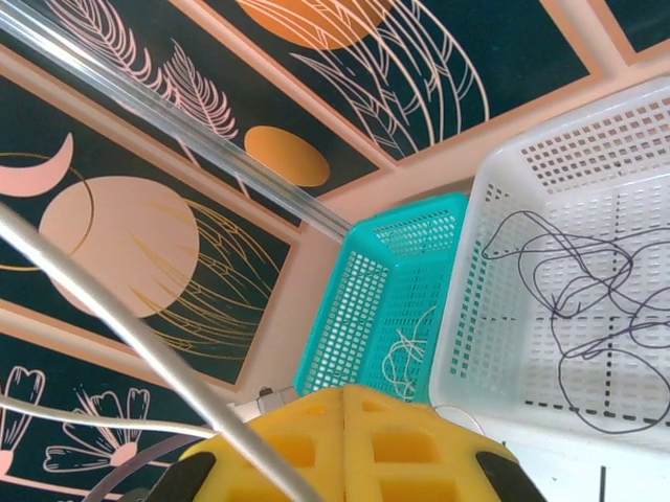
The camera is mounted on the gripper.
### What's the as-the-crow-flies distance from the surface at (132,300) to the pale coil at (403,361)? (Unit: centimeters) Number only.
46.7

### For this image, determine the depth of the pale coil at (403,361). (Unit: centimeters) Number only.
62.0

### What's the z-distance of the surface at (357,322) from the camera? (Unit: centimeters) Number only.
70.0

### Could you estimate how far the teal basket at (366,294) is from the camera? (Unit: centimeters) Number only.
71.8

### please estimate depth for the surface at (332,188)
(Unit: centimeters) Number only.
84.7

